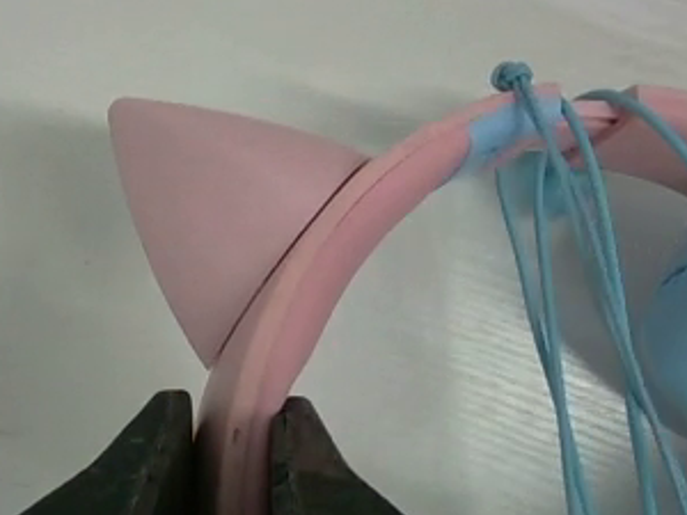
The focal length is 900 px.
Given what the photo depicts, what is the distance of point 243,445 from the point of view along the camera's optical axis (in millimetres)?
122

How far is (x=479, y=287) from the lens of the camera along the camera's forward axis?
0.24 meters

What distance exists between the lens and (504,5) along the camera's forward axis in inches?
9.84

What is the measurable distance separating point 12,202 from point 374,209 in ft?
0.44

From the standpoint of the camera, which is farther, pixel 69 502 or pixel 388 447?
pixel 388 447

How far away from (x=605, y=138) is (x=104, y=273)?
0.13 metres

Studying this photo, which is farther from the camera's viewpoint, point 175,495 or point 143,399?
point 143,399

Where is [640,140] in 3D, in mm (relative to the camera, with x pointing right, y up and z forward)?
(58, 23, 184)

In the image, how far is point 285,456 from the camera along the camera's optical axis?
110 millimetres

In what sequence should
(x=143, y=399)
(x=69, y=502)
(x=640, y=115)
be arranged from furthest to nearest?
1. (x=143, y=399)
2. (x=640, y=115)
3. (x=69, y=502)

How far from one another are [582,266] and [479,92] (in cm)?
5.4

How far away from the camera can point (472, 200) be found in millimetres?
245

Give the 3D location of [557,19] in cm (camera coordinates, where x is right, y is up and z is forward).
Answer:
(5.7, 6.4, 25.0)

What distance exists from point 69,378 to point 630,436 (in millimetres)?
151

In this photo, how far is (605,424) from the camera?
24.3 centimetres

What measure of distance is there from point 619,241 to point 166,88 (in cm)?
12.8

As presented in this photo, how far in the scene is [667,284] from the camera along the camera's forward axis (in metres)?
0.20

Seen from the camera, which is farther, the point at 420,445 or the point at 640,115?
the point at 420,445

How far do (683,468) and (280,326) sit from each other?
0.513ft

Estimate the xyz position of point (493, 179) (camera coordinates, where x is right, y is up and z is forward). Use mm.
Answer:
(40, 20, 246)

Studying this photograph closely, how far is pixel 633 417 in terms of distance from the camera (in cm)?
23.0

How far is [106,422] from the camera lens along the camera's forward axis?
23.5 centimetres

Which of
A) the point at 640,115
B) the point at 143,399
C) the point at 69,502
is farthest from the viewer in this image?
the point at 143,399
